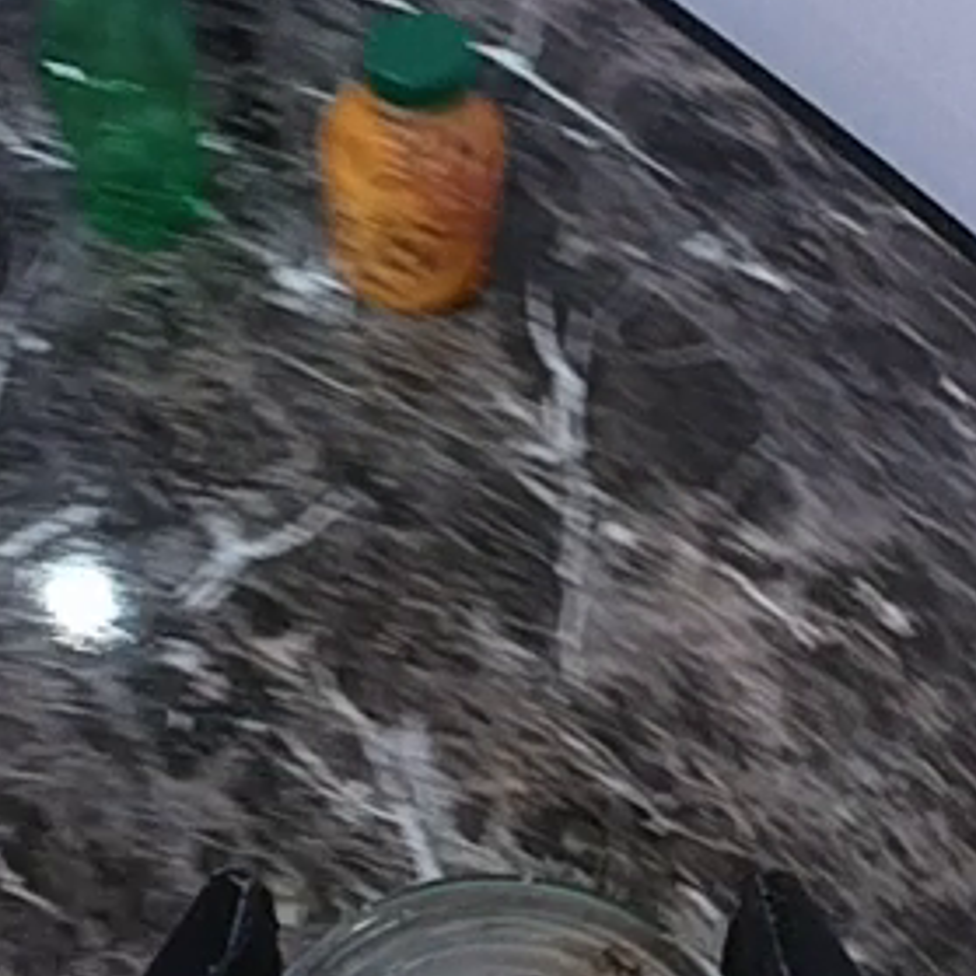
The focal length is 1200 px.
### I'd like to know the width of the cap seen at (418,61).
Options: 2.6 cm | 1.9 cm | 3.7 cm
3.7 cm

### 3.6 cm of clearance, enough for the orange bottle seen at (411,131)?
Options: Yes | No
No

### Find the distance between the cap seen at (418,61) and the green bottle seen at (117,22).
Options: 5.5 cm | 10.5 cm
10.5 cm

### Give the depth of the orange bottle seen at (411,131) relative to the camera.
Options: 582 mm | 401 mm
401 mm

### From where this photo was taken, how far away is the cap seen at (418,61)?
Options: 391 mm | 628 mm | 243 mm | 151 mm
391 mm

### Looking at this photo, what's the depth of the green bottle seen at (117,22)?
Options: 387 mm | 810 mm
387 mm

